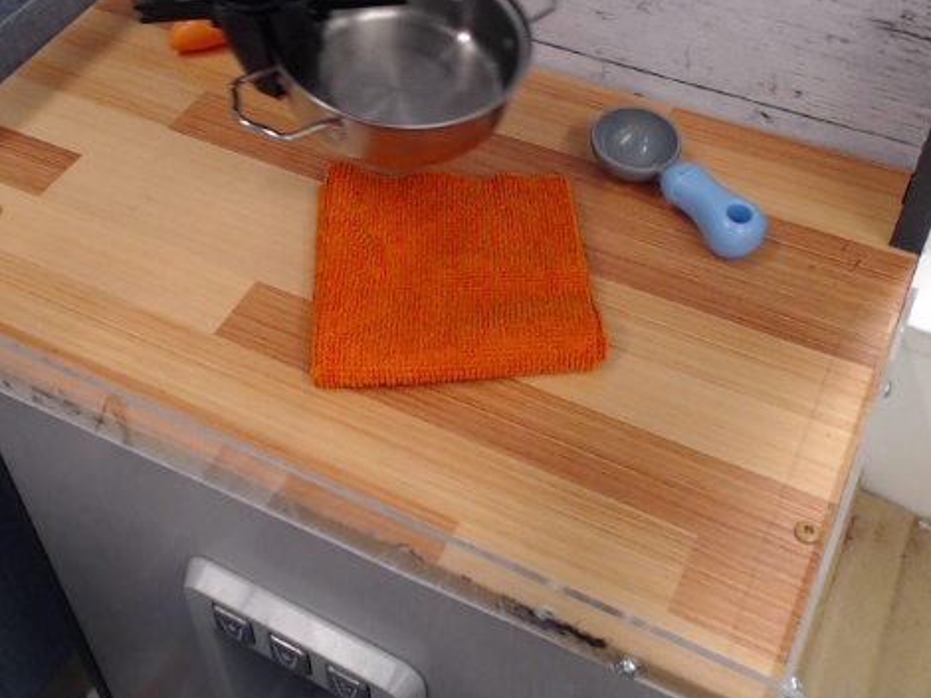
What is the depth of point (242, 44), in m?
0.445
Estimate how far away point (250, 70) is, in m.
0.458
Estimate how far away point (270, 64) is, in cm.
46.4
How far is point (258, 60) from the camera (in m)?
0.453
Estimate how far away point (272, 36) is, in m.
0.469
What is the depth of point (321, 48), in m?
0.448
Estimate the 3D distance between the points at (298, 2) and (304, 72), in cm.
3.7
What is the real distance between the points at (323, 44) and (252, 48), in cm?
2.6
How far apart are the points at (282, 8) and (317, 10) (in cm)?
1.3
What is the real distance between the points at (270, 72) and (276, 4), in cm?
3.1
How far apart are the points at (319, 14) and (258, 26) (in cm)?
2.7
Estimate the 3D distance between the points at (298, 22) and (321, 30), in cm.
1.0
